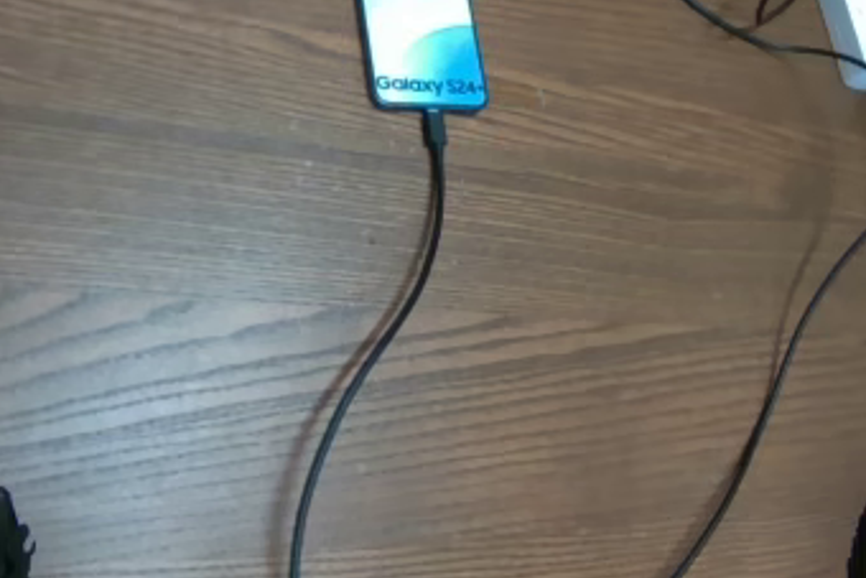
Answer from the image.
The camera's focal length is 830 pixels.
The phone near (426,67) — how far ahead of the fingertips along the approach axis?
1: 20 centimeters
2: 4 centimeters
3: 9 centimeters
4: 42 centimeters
4
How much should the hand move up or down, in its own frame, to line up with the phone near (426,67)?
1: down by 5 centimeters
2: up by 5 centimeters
1
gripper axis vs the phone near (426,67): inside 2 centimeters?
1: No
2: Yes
1
